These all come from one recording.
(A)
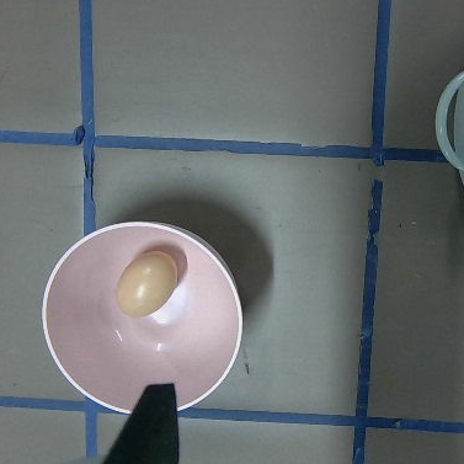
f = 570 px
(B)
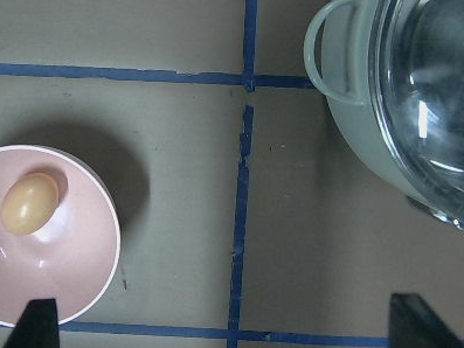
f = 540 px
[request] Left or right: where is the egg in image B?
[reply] Left
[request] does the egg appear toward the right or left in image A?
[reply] Left
